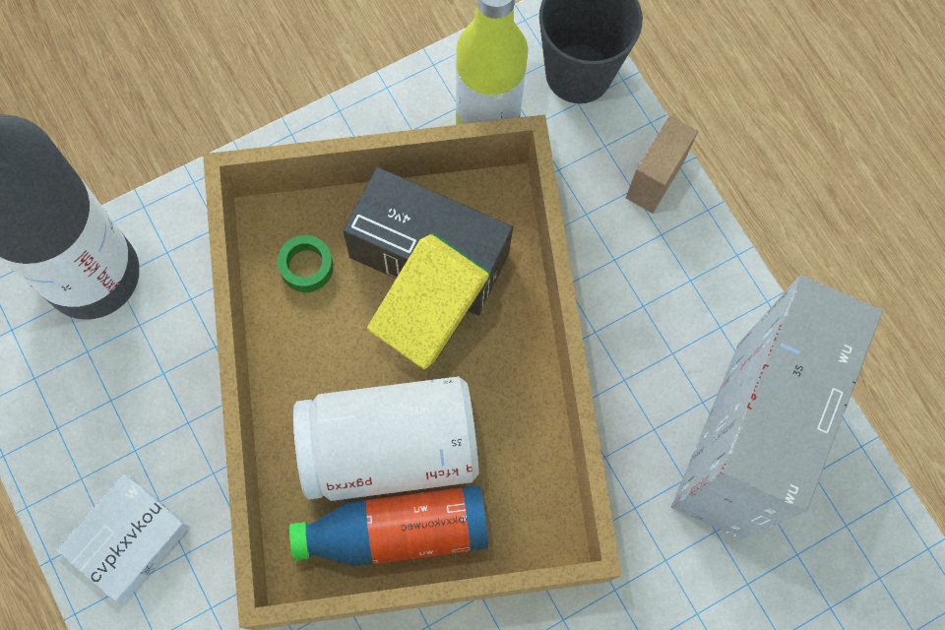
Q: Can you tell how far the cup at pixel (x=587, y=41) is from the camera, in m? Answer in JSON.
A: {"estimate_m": 1.136}
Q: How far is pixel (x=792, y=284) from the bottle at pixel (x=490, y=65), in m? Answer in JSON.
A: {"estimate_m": 0.299}
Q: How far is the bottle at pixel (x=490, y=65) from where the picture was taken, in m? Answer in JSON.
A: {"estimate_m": 0.966}
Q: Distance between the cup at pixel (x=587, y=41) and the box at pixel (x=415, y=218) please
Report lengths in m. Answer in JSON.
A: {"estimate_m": 0.269}
